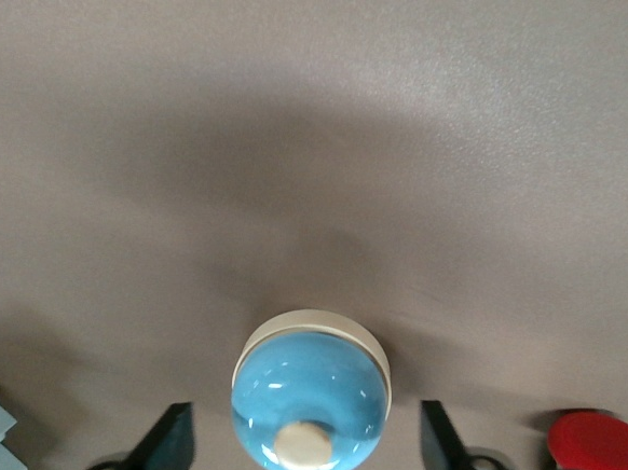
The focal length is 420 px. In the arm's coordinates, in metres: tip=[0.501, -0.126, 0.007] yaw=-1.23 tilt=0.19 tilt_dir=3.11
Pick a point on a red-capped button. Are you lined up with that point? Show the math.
Red-capped button: pixel (591, 442)
Going straight down, the gripper lands at: (306, 412)
Gap right in the image ≈ 0.108 m
Gap up in the image ≈ -0.007 m
Image right, in the arm's axes = (cos(yaw), sin(yaw)) = (cos(-1.23), sin(-1.23)) = (0.334, -0.942)
Image up, in the arm's axes = (-sin(yaw), cos(yaw)) = (0.942, 0.334)
Move = gap right × image right + gap up × image up = 0.108 × (0.334, -0.942) + (-0.007) × (0.942, 0.334) = (0.029, -0.104) m
Target = tip + move = (0.501, -0.126) + (0.029, -0.104) = (0.530, -0.230) m
Distance to move = √(0.029² + (-0.104)²) = 0.108 m
Lined up (within 0.02 m)? 0.108 ≥ 0.02, so no
